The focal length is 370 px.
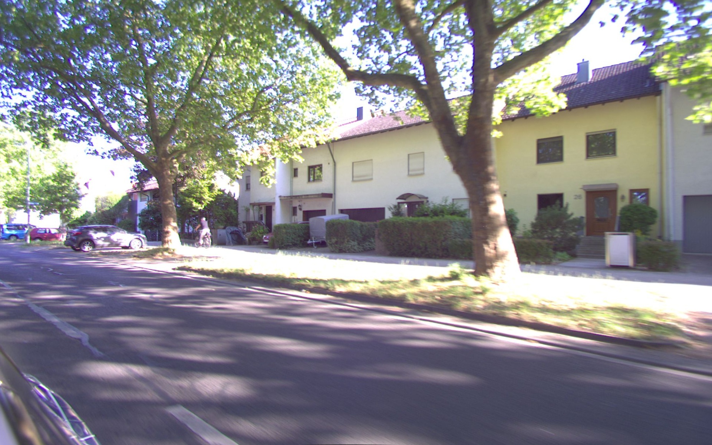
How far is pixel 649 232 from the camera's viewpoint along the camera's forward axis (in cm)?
1445

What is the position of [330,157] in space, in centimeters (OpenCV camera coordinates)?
(-143, -442, 2613)

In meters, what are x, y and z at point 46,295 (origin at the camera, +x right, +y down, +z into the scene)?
(-6.67, 1.59, 8.11)

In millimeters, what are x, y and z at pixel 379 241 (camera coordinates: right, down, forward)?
(1361, 924, 17222)

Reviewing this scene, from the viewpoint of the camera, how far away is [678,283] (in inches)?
325

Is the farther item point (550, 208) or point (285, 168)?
point (285, 168)

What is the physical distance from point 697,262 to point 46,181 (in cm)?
4837

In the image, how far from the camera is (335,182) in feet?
84.6

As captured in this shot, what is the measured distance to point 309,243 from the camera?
72.8ft

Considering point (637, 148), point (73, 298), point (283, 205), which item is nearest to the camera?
point (73, 298)

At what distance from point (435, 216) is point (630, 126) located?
9.19m

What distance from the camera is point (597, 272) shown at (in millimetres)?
10466

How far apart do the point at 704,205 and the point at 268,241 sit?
67.7 feet

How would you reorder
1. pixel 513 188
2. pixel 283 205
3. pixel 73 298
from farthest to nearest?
pixel 283 205, pixel 513 188, pixel 73 298

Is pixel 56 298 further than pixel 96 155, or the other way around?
pixel 96 155

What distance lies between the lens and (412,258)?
1570 centimetres

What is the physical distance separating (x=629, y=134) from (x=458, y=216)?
315 inches

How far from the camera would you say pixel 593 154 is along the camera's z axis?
17.3m

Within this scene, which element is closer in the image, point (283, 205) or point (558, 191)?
point (558, 191)

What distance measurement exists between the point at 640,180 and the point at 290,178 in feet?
70.4

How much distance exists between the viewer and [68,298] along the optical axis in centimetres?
774

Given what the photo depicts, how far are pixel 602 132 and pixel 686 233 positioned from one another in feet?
17.9

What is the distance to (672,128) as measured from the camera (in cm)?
1415
